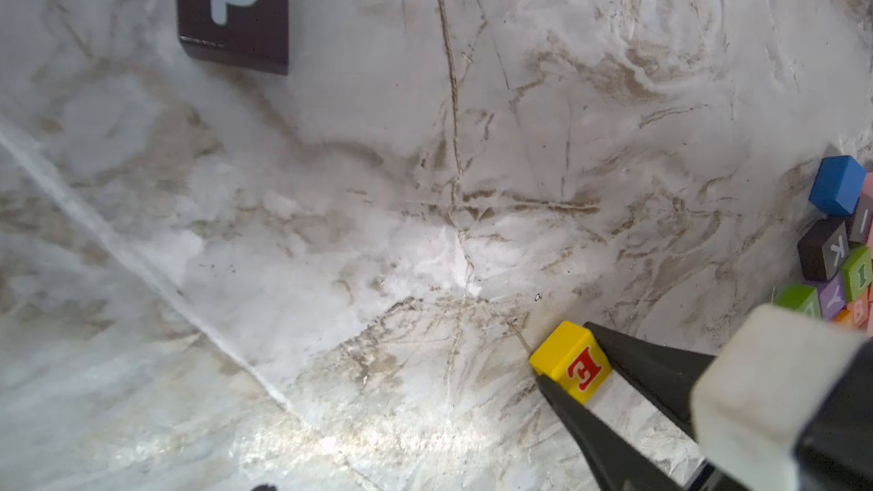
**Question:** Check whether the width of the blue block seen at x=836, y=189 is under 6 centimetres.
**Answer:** yes

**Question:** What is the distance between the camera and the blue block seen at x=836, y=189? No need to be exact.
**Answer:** 26 centimetres or so.

